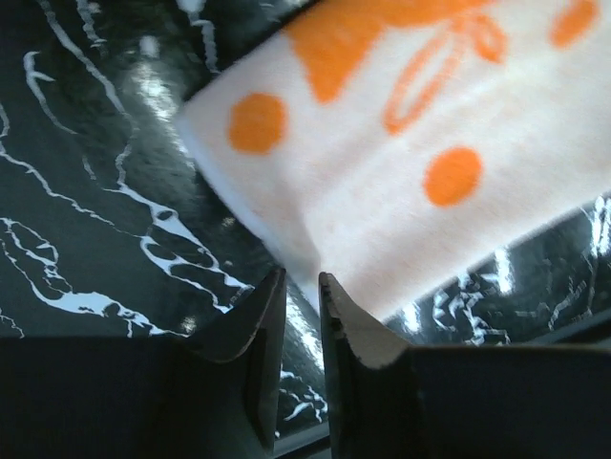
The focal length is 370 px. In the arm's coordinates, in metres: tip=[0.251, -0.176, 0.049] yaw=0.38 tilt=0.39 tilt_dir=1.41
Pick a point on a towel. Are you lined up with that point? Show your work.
Towel: pixel (393, 141)
Where the gripper would land: (297, 267)
Gap right in the picture ~ 0.036 m
Gap up in the picture ~ 0.052 m
Picture right, in the arm's axes = (cos(yaw), sin(yaw)) = (cos(0.38), sin(0.38)) = (0.929, 0.371)
Picture up, in the arm's axes = (-sin(yaw), cos(yaw)) = (-0.371, 0.929)
Move = gap right * picture right + gap up * picture up = 0.036 * (0.929, 0.371) + 0.052 * (-0.371, 0.929) = (0.014, 0.062) m
Goal = tip + move = (0.251, -0.176) + (0.014, 0.062) = (0.265, -0.114) m
Length of the move = sqrt(0.014**2 + 0.062**2) = 0.064 m
Lined up (within 0.02 m)? 0.064 >= 0.02, so no
